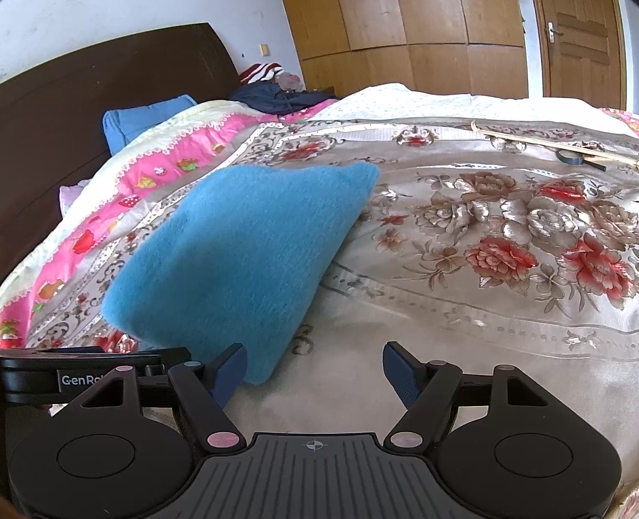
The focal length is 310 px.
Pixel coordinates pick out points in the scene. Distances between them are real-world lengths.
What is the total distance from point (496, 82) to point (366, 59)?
92.2 cm

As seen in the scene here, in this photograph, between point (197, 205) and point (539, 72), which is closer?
point (197, 205)

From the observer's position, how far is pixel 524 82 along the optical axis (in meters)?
1.532

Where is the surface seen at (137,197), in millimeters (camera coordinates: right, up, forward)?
(-388, 137, 581)

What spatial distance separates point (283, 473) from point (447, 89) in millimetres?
2308

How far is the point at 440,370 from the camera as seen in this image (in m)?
0.086

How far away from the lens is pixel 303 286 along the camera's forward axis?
273 millimetres

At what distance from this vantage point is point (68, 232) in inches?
22.28

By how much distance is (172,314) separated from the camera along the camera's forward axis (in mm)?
246

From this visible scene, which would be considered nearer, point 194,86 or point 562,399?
point 562,399

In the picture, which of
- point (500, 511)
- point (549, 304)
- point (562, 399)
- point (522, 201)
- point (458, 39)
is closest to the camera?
point (500, 511)

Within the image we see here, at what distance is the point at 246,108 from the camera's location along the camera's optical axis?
3.349 feet

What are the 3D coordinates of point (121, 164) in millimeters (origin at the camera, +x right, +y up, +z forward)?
(-502, 247, 654)

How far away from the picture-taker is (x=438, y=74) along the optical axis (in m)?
1.753

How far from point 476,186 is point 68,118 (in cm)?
108.7

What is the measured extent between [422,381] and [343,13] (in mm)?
2392

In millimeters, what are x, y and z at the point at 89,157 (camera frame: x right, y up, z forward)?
(-705, 326, 733)

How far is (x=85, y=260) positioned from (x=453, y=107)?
1.055m

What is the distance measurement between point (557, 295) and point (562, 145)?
1.597 feet

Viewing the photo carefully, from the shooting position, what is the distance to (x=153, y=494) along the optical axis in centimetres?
3.6

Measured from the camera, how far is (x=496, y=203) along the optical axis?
1.169 ft

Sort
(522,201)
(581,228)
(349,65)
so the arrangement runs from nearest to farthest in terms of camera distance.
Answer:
(581,228), (522,201), (349,65)
